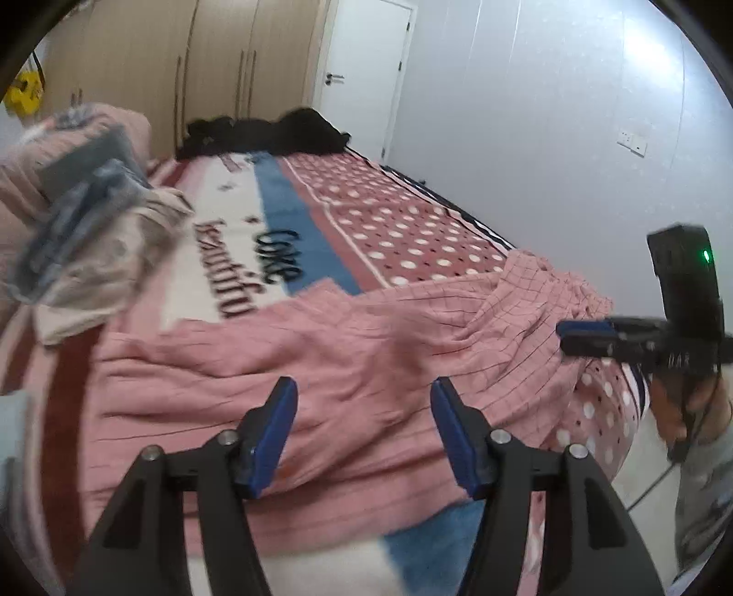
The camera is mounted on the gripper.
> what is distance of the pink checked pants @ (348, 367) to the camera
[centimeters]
Estimated at 19.6 centimeters.
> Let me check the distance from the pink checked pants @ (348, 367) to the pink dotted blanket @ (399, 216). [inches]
Estimated: 14.6 inches.
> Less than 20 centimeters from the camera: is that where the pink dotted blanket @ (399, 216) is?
No
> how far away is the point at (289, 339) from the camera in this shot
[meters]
I'd estimate 0.205 meters.
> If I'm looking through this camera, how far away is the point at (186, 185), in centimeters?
Maybe 54.2 centimeters.
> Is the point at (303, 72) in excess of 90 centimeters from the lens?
Yes
